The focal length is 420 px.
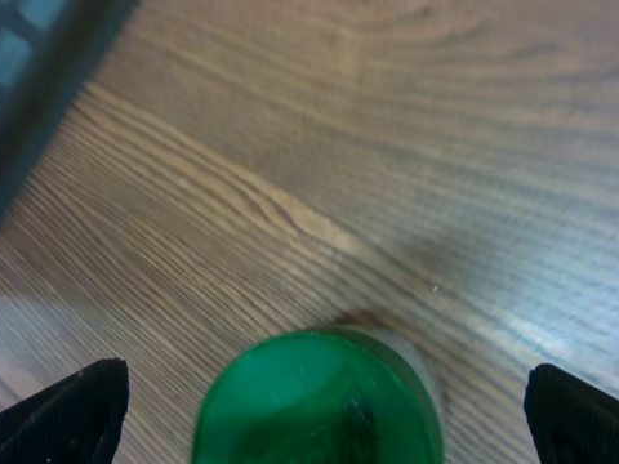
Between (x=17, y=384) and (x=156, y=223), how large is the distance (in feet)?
0.397

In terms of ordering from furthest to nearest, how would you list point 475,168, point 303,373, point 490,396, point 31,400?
point 475,168
point 490,396
point 303,373
point 31,400

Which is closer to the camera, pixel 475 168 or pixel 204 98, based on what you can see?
pixel 475 168

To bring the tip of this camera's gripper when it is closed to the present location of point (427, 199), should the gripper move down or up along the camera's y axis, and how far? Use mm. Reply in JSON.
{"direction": "up", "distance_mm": 50}

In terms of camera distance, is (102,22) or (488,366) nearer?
(488,366)

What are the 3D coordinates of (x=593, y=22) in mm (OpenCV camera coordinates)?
(130, -96, 184)

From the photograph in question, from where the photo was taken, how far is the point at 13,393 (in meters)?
0.241

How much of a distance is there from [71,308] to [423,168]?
20.6 cm

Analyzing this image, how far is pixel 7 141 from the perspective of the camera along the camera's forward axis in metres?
0.247

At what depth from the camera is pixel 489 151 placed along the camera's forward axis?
0.611ft

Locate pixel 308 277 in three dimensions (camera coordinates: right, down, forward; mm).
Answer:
(0, 22, 200)

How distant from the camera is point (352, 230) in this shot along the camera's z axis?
0.651 ft

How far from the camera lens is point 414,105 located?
0.203m

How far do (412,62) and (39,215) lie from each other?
9.32 inches

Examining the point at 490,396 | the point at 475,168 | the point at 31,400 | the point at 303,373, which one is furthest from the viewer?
the point at 475,168

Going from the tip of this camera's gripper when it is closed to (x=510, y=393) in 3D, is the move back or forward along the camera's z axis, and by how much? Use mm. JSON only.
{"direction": "forward", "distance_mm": 69}

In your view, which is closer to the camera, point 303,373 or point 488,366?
point 303,373

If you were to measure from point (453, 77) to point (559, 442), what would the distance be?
0.550 ft

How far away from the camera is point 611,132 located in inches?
6.77

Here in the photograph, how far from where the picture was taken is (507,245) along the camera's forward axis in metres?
0.175

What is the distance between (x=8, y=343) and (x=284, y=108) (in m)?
0.209

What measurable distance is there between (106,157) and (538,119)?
0.776 feet

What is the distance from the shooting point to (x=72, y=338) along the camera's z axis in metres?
0.235

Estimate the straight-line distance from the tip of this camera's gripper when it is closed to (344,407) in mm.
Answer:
12

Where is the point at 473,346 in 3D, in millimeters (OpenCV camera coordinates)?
(69, 48, 171)

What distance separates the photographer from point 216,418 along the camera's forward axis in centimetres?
11.1

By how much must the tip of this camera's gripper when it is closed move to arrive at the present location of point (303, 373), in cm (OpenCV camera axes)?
(-0.5, 0.1, 1.2)
